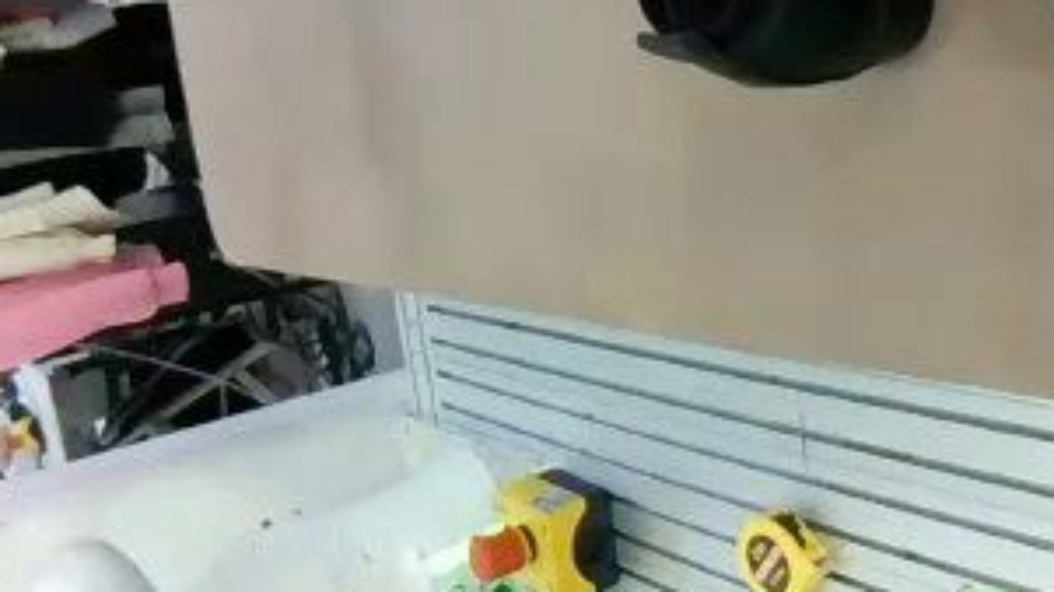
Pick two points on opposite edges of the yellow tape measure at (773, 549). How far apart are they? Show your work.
True size ≈ 5.9 cm
Opposite edges: (747, 523), (814, 590)
Apparent size = √((814 - 747)² + (590 - 523)²) = 95 px
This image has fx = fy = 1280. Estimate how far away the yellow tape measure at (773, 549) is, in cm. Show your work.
Depth = focal length × true size / apparent size = 1280 × 5.9 / 95 = 79.5 cm
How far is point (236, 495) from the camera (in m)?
2.05
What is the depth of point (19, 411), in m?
3.33
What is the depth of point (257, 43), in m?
0.94
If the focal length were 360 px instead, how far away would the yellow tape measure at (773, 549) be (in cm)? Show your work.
Depth = focal length × true size / apparent size = 360 × 5.9 / 95 = 22.4 cm
